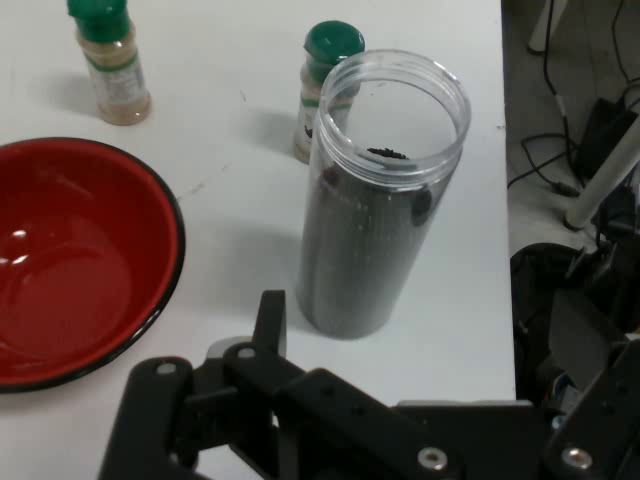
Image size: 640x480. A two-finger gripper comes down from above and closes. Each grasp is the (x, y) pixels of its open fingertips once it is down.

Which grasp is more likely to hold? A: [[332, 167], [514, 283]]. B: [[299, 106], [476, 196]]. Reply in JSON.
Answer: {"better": "B", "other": "finger_hits_object"}

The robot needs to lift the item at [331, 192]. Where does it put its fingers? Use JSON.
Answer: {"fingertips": [[292, 127], [480, 171]]}

